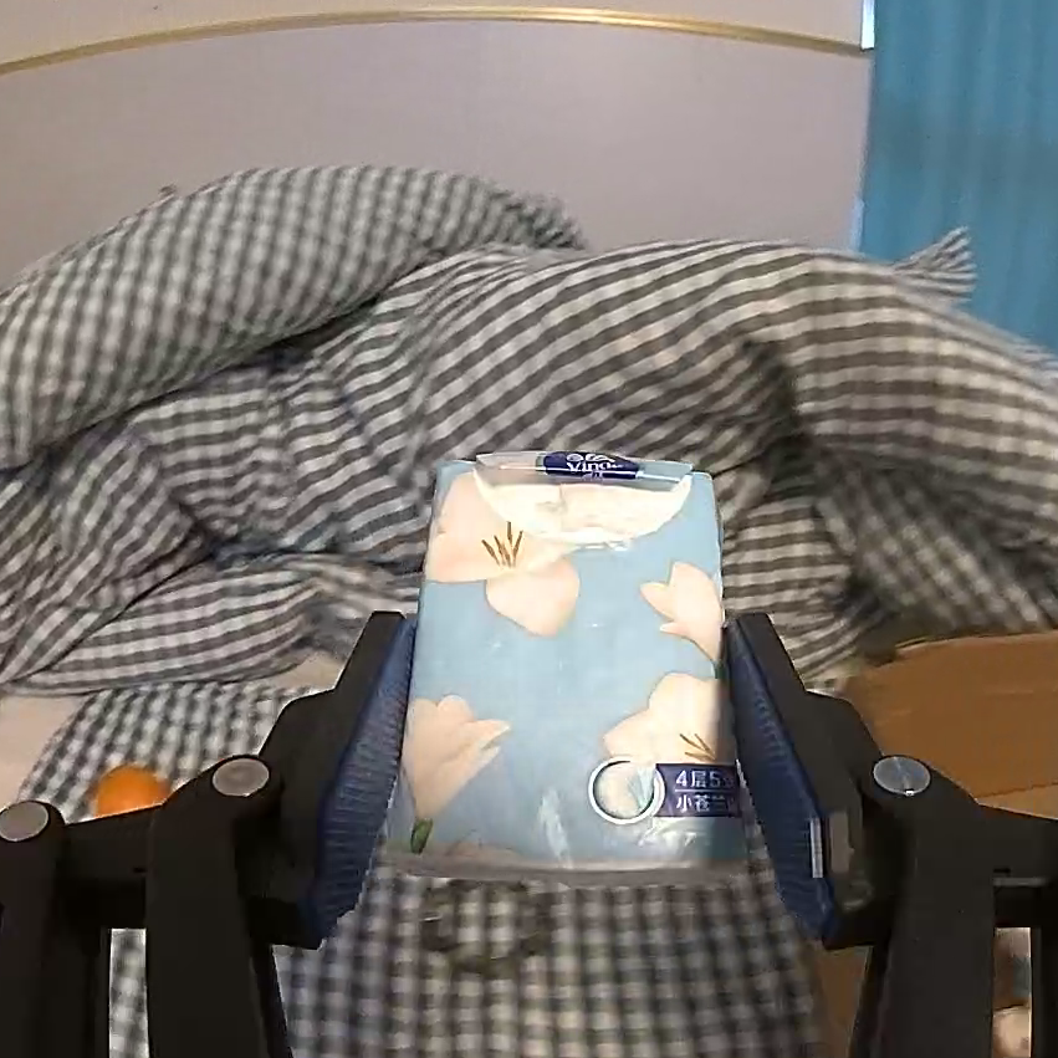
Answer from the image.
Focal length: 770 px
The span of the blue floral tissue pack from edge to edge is 4.6 cm.
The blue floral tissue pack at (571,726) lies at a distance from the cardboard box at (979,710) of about 43.4 cm.
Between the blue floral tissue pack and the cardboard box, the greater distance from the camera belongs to the cardboard box.
